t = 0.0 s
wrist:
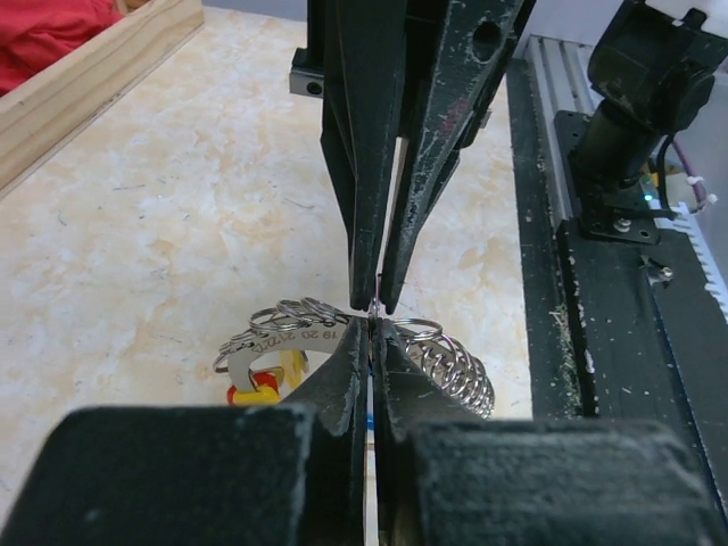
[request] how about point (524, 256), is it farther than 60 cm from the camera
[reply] No
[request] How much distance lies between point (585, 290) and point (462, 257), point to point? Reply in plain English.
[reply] Straight line: 9.8 cm.
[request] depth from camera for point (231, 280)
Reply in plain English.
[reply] Somewhere near 32.0 cm.
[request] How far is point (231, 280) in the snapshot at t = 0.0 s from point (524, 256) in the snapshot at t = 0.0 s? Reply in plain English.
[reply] approx 24.4 cm
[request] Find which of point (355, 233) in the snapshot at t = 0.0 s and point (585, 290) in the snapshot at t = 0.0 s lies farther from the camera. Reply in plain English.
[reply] It's point (585, 290) in the snapshot at t = 0.0 s.
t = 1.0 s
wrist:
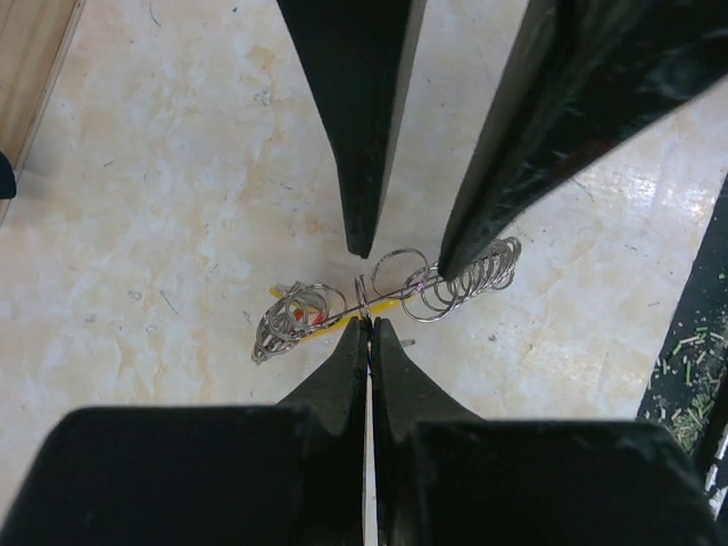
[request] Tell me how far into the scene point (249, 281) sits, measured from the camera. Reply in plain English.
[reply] The depth is 27.9 cm.
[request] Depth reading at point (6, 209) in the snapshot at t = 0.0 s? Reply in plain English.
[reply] Point (6, 209) in the snapshot at t = 0.0 s sits about 33.9 cm away.
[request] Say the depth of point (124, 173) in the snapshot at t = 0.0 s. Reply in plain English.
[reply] The camera is 37.8 cm from point (124, 173) in the snapshot at t = 0.0 s.
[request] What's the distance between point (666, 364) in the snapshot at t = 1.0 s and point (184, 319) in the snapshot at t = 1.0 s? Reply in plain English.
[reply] My estimate is 29.2 cm.
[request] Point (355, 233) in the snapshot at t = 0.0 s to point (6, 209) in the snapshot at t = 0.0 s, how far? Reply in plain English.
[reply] It's about 35.1 cm.
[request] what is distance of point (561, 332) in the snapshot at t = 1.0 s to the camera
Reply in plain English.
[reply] Maybe 24.7 cm.
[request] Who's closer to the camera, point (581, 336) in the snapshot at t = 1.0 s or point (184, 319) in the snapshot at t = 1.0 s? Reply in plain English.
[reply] point (581, 336) in the snapshot at t = 1.0 s
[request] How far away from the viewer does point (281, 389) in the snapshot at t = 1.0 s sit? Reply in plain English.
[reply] It's 27.5 cm away.
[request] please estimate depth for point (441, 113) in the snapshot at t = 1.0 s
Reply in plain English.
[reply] Roughly 26.0 cm from the viewpoint.
